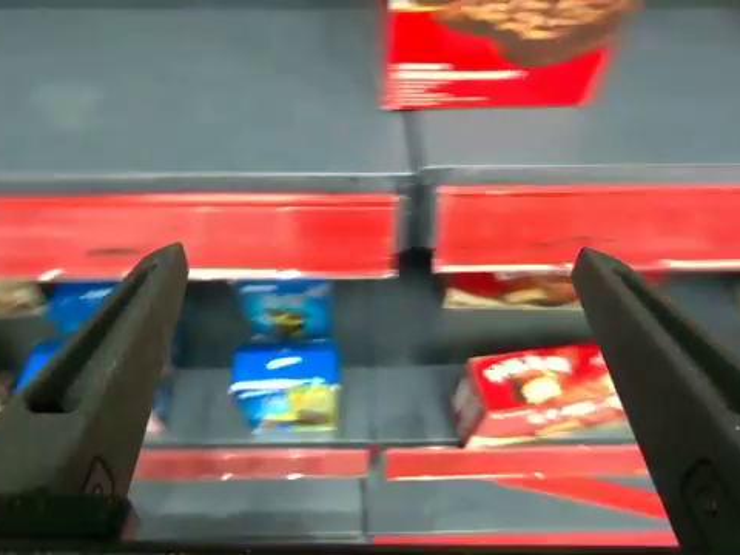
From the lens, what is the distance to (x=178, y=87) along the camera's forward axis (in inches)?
9.79

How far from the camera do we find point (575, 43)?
0.218 metres

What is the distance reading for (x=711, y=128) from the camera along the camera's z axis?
0.779 feet

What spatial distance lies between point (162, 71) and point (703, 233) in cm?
27.2

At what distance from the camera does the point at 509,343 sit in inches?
24.07

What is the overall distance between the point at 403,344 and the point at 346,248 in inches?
15.51

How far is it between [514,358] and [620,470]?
0.201 m

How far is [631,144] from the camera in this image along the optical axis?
23.0 centimetres

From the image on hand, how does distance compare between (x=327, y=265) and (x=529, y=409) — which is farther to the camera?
(x=529, y=409)

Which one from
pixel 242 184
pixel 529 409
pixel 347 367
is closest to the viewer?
pixel 242 184

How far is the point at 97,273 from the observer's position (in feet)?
0.752

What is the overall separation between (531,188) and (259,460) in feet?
1.451

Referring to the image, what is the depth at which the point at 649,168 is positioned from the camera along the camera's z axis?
224 mm

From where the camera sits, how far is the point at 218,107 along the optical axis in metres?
0.241

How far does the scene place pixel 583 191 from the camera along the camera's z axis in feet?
0.721

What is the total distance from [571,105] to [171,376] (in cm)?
49.3

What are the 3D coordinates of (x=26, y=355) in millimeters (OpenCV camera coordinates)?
(-398, 90, 567)

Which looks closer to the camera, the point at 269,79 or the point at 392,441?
the point at 269,79

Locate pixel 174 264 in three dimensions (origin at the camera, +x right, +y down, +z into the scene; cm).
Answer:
(-4.4, -0.3, 11.2)

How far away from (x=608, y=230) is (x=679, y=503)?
6.45 inches

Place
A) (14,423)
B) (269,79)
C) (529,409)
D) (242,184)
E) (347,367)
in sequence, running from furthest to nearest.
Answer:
(347,367) > (529,409) > (269,79) > (242,184) > (14,423)

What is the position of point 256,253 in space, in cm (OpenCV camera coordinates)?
(-5.1, -1.1, 22.6)

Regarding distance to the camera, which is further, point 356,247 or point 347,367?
point 347,367
